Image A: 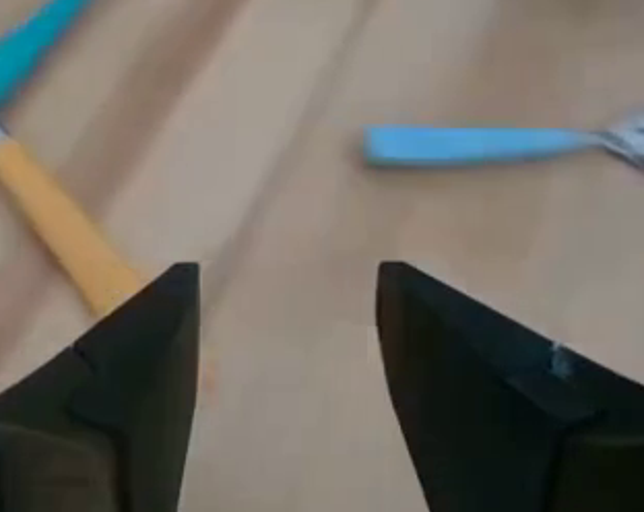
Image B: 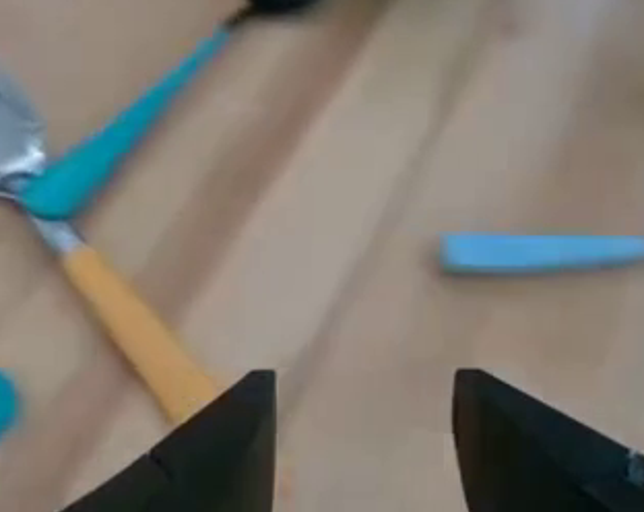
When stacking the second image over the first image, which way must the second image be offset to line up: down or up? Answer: Up
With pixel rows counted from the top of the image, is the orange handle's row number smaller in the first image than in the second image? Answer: Yes
